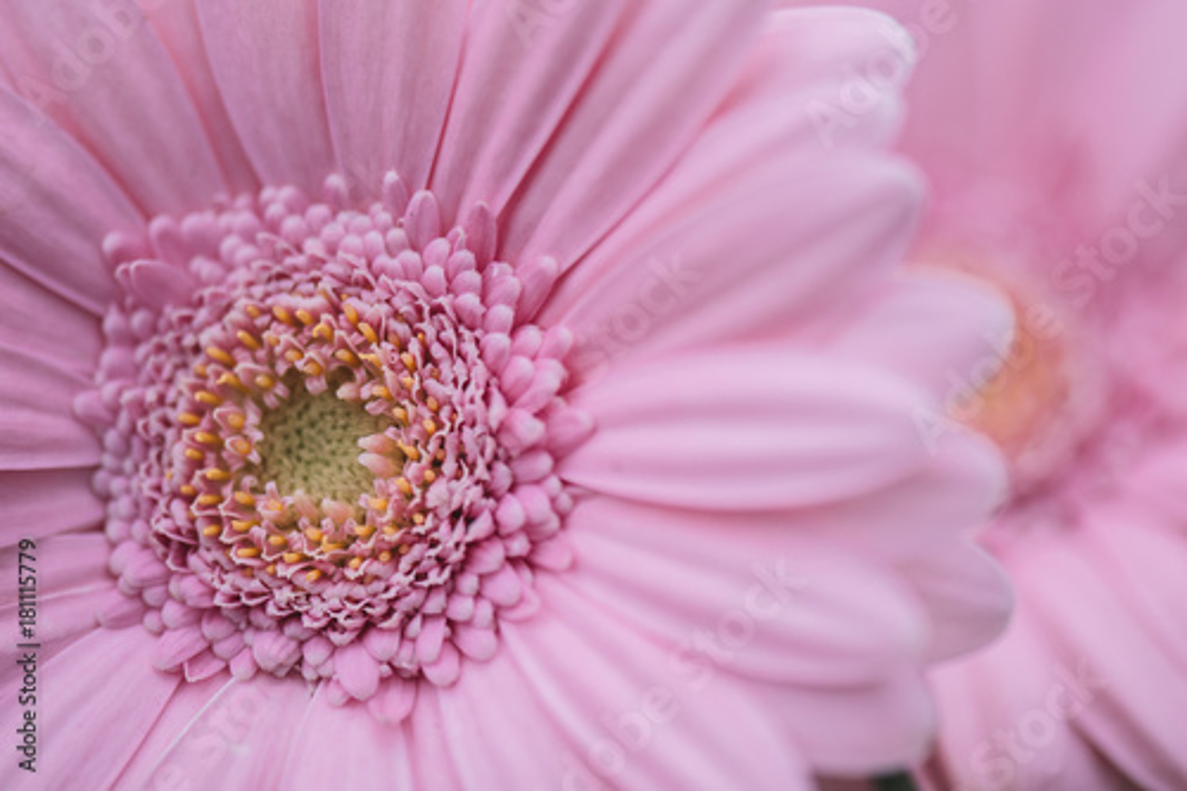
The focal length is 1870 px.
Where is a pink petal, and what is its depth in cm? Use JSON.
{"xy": [739, 257], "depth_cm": 11.3}
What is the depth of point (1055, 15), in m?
0.14
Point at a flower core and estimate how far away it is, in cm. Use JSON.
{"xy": [331, 438], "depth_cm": 14.0}
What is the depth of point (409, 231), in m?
0.13
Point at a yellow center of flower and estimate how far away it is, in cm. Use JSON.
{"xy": [316, 447], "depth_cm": 14.0}
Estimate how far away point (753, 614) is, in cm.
11.3
